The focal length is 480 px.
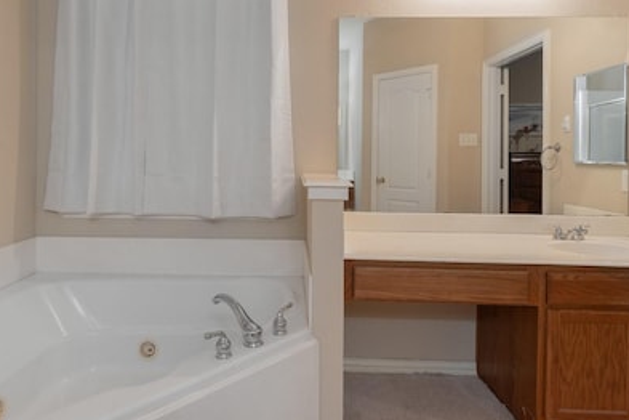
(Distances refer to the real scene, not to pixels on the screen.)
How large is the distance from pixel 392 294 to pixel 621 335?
0.89 metres

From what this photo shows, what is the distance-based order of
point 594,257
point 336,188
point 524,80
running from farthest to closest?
1. point 524,80
2. point 594,257
3. point 336,188

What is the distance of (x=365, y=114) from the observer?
2.42 m

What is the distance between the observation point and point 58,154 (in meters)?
2.22

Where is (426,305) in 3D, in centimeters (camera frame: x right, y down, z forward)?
(57, 49, 262)

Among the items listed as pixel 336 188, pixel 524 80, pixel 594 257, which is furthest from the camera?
pixel 524 80

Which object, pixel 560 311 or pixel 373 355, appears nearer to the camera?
pixel 560 311

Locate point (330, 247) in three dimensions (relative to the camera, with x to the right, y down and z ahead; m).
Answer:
(0.05, 0.13, 1.76)

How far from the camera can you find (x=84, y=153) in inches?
87.3

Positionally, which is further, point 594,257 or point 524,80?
point 524,80

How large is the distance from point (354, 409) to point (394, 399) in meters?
0.22

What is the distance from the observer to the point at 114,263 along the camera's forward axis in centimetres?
237

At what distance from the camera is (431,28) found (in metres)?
2.35

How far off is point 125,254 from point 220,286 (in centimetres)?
54

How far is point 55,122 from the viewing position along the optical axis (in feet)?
7.23

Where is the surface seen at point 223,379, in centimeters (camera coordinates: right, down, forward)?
(-27, 49, 144)

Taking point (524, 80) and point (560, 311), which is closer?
point (560, 311)

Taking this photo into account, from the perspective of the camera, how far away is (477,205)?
8.16 feet

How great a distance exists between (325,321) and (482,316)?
3.64 feet

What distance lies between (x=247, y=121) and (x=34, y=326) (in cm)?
129

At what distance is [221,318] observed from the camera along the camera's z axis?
2.23 meters

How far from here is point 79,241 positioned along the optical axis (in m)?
2.35

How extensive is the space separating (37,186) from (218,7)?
4.19 feet
